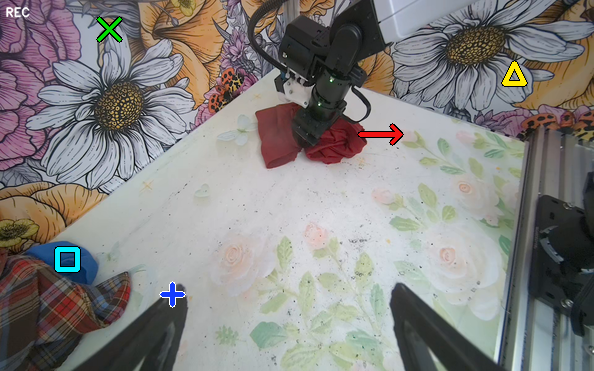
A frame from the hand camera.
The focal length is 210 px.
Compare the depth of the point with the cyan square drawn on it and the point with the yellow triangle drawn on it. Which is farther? The point with the yellow triangle drawn on it.
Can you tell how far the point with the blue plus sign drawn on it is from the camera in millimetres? 84 millimetres.
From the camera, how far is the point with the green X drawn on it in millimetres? 373 millimetres.
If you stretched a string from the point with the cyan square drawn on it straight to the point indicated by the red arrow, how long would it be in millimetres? 711 millimetres.
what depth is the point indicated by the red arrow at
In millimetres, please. 516 millimetres.
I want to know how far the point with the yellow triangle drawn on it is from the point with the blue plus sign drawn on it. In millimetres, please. 706 millimetres.
